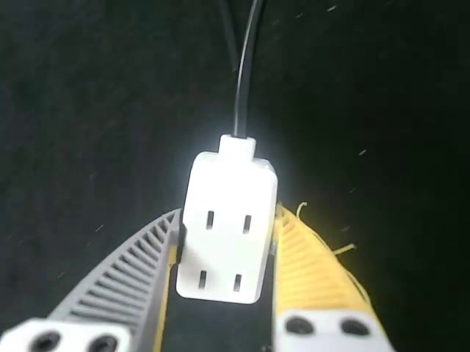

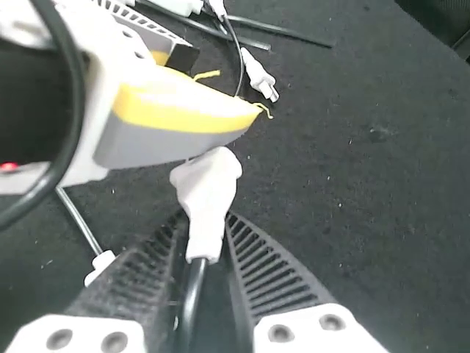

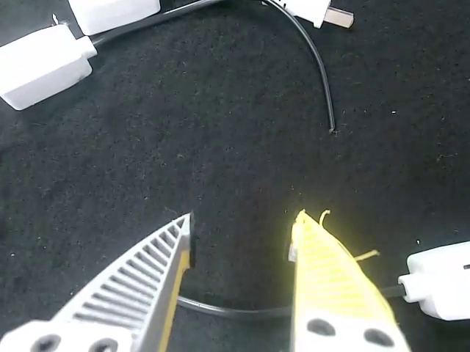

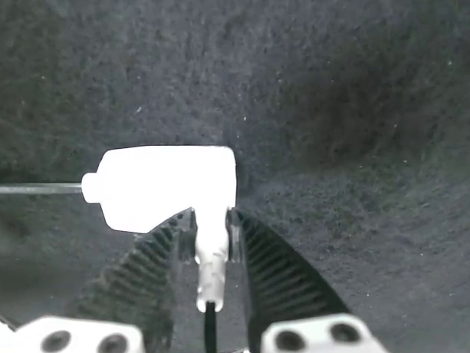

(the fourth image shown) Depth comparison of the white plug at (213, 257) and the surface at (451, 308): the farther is the surface at (451, 308).
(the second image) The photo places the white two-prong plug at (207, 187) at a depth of 4.3 in.
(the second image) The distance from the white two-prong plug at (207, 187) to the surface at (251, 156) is 5.5 in.
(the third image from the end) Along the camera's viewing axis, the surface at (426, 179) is 10.7 in out.
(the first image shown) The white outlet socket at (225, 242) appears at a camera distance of 4.8 in.
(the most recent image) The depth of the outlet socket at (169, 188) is 5.1 in.
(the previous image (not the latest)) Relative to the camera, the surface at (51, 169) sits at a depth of 7.2 in.
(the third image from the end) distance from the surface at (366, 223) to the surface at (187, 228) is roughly 6.8 in
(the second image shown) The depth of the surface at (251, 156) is 9.7 in.
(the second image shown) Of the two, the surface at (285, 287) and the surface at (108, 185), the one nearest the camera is the surface at (285, 287).
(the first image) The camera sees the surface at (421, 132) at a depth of 6.6 in.
